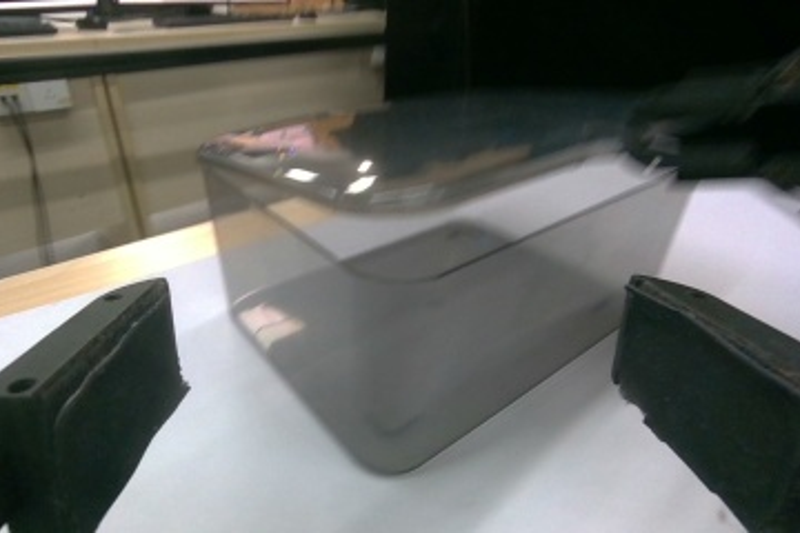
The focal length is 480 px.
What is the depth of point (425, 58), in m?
1.37
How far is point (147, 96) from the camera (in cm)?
131.2
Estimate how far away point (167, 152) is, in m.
1.41
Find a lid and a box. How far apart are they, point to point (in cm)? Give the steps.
Lid: at (338, 158), depth ~ 23.3 cm
Box: at (438, 225), depth ~ 40.2 cm
Offset in the image plane ~ 8.2 cm
Depth offset = 40.2 - 23.3 = 16.9 cm
Distance = sqrt(offset in the image plane**2 + depth offset**2) = sqrt(8.2**2 + 16.9**2) = 18.8 cm
